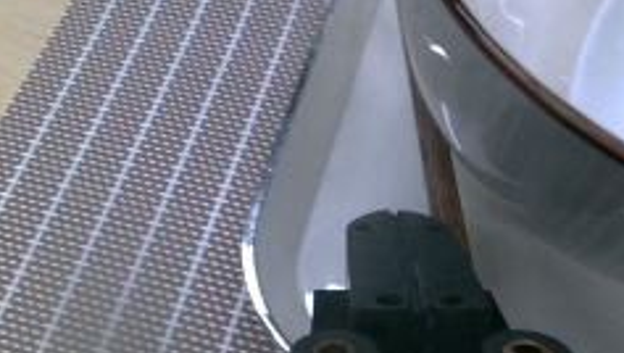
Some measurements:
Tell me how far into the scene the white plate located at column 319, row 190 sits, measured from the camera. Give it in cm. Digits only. 13.5
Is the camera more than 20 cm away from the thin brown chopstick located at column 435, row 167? No
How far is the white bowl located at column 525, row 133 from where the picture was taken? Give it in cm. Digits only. 7.1
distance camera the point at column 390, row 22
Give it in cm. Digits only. 15.8
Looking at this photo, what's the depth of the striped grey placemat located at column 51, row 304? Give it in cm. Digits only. 12.9
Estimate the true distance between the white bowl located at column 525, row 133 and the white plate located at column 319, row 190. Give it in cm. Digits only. 6.9
